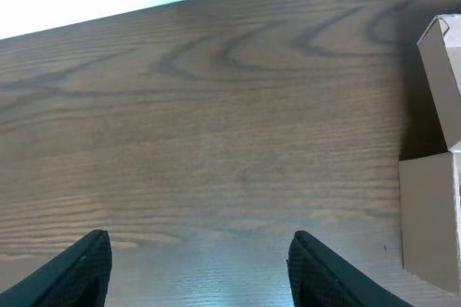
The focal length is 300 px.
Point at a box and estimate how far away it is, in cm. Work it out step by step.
Pixel: (455, 42)
Edges: (445, 15), (445, 289)
Apparent size = 289 - 15 = 274 px
Actual size: about 27.4 cm
Depth = focal length * actual size / apparent size = 300 * 27.4 / 274 = 30.0 cm
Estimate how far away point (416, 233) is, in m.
0.34
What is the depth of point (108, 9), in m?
0.46
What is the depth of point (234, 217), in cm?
40.3
